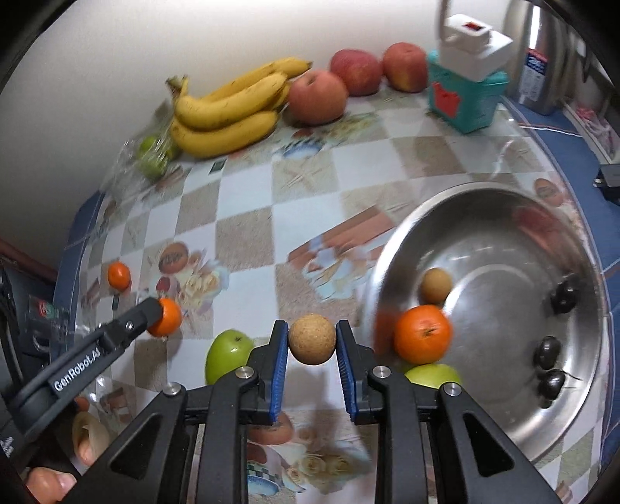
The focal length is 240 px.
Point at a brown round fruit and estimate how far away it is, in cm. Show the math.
Pixel: (313, 333)
Endpoints: (312, 313), (312, 365)
Span in pixels = 365 - 313 = 52 px
True span ≈ 2.8 cm
Depth = focal length · true span / span in pixels = 240 · 2.8 / 52 = 12.9 cm
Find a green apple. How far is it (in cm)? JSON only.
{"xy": [229, 352], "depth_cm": 15.8}
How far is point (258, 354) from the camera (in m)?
0.095
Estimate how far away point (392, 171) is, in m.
0.206
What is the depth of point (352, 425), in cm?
14.7
